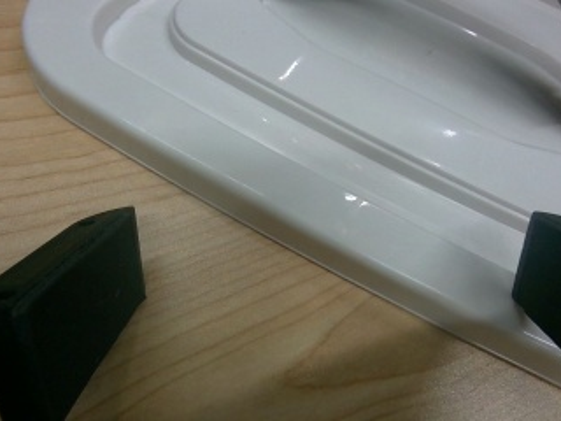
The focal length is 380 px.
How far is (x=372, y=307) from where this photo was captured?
106mm

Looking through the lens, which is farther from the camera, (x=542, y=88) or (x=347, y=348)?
(x=542, y=88)

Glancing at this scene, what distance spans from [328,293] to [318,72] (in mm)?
67

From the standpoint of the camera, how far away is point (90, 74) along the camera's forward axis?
0.12m

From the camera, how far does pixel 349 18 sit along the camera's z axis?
0.451 ft

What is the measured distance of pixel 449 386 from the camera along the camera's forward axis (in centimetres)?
10.0

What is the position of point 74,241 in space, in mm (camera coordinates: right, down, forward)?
(-38, 6, 72)

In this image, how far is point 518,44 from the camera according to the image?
14.2 cm

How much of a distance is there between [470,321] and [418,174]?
0.131 ft

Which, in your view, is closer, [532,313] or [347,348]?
[532,313]

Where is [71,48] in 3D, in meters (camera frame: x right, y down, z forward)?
(-0.067, -0.052, 0.124)

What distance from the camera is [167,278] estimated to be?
0.10 metres

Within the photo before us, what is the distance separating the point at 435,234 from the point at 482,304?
0.065ft

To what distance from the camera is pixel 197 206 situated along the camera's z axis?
113 mm

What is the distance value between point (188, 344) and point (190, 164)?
0.162 ft

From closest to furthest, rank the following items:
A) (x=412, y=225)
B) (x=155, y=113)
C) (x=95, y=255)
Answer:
(x=95, y=255), (x=412, y=225), (x=155, y=113)

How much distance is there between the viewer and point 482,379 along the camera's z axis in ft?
0.33

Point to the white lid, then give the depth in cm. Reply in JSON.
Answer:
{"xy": [342, 132], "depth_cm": 10.4}
